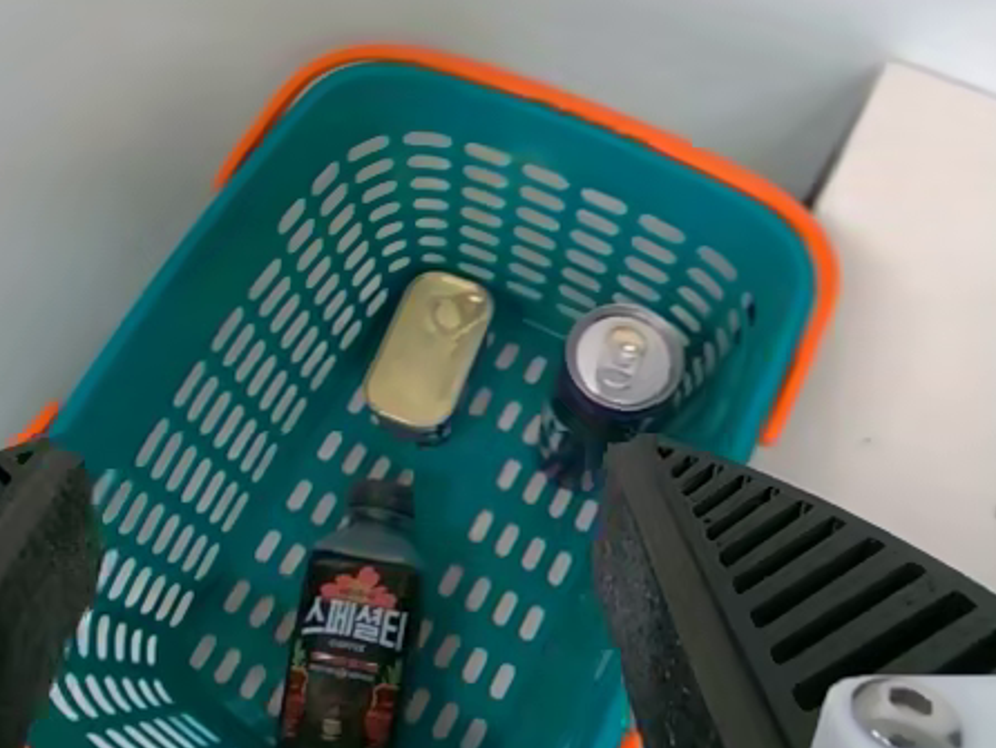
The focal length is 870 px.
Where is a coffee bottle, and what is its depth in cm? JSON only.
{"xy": [347, 677], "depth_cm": 44.4}
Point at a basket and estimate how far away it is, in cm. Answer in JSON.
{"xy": [630, 164], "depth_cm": 43.3}
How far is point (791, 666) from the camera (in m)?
0.078
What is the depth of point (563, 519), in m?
0.536
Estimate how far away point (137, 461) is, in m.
0.417
